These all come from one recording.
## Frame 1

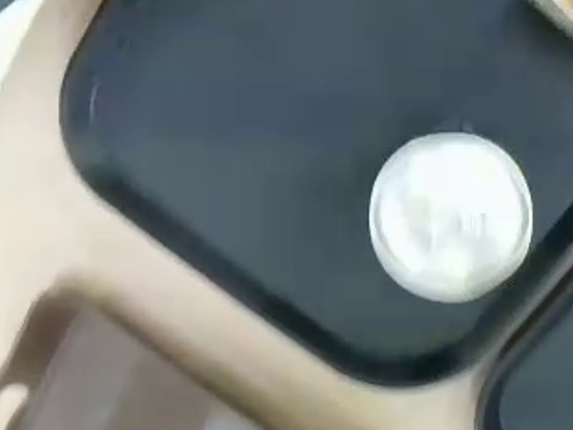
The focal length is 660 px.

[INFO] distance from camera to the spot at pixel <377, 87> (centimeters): 31
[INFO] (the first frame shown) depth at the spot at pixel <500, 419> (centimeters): 34
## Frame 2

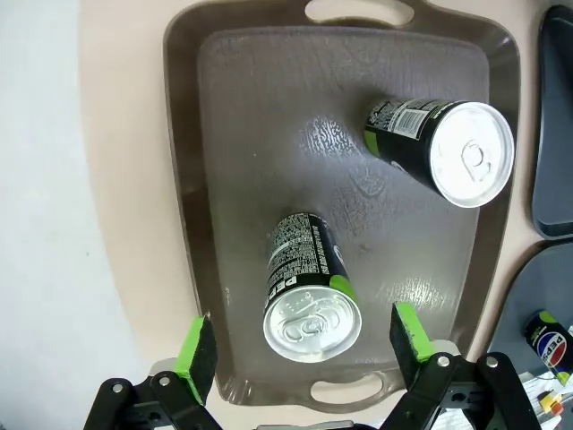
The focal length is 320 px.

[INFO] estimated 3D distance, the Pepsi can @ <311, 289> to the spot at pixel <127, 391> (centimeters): 10
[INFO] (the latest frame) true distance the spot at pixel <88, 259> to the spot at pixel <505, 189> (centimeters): 40
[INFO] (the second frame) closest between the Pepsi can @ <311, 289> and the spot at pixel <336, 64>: Pepsi can @ <311, 289>
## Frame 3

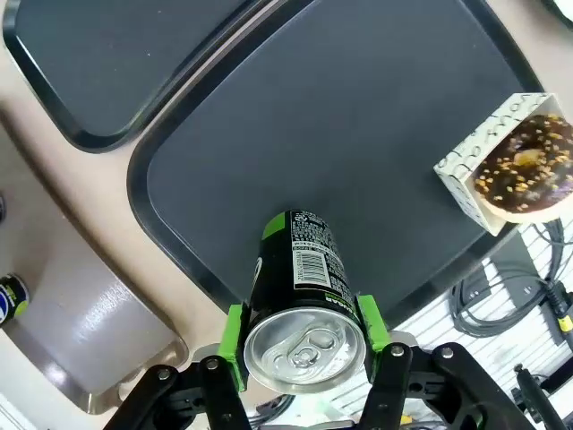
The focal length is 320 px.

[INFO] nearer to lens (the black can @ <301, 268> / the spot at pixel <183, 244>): black can @ <301, 268>
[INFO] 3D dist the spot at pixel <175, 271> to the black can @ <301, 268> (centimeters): 19
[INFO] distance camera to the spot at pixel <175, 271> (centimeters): 29
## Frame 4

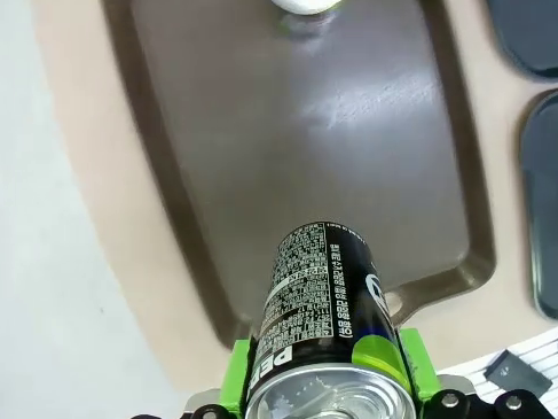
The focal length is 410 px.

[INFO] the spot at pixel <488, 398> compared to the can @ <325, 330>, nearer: can @ <325, 330>
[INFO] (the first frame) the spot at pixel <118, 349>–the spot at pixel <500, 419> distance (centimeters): 22
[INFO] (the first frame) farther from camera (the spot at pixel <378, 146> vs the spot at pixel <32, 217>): spot at pixel <32, 217>
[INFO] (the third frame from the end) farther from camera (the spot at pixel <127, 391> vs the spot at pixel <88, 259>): spot at pixel <88, 259>
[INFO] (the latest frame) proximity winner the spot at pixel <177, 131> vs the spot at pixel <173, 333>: spot at pixel <177, 131>
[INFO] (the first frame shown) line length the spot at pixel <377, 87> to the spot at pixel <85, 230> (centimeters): 18
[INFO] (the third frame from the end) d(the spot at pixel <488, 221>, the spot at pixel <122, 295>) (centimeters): 37
